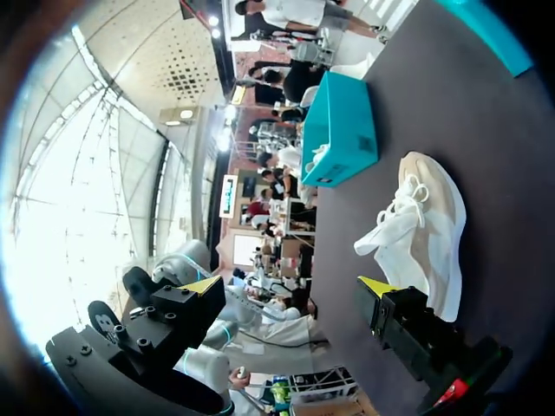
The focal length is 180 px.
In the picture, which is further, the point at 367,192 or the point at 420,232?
the point at 367,192

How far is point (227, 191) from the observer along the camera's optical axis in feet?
21.523

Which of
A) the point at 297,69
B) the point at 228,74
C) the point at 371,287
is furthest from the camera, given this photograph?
the point at 228,74

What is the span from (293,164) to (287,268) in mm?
1547

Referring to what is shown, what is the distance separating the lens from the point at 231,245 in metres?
6.634

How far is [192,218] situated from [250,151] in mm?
3332

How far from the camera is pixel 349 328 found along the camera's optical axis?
47.6cm

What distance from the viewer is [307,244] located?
272.5 centimetres

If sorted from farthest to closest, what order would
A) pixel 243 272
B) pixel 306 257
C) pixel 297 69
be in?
pixel 243 272, pixel 306 257, pixel 297 69

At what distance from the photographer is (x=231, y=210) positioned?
6656mm

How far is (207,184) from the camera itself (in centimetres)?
643.3

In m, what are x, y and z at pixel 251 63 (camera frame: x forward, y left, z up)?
(4.501, 1.278, 5.010)

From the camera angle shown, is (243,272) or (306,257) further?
(243,272)

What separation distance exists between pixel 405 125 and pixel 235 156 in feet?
21.793

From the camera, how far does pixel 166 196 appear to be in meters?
5.288

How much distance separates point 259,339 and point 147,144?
627.1 cm

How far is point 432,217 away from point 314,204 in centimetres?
242.3

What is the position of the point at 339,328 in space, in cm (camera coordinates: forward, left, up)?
(54.0, -17.6, -41.2)

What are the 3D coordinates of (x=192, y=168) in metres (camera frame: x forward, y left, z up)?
(5.675, 3.468, 1.581)

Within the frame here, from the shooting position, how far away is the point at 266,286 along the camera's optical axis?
10.720 ft

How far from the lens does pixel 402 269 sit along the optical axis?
0.220 m

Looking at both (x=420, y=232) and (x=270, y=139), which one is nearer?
(x=420, y=232)

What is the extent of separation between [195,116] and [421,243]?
6.765 m
